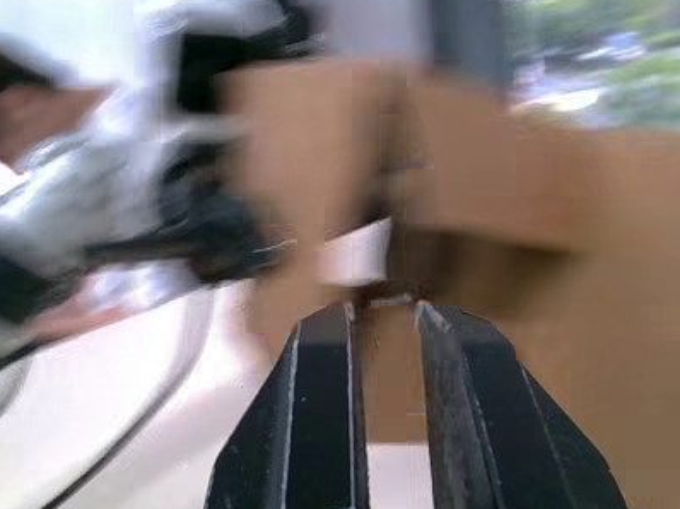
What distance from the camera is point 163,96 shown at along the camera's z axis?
29.8 centimetres

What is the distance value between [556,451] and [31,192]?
303 millimetres

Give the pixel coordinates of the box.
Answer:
(576, 245)

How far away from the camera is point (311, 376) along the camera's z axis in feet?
0.238

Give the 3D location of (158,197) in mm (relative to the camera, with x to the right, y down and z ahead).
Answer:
(-82, -26, 307)

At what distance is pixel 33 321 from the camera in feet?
1.087

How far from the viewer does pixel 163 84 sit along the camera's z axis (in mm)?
296

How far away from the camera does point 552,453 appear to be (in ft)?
0.213

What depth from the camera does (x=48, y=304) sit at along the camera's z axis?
0.331 meters

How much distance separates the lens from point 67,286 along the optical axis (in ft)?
1.078

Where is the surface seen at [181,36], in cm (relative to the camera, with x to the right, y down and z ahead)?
(-6.7, -9.3, 28.9)

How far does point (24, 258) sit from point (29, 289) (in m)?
0.016

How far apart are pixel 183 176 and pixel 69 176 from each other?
54mm

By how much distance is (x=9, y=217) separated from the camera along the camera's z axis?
0.314 metres
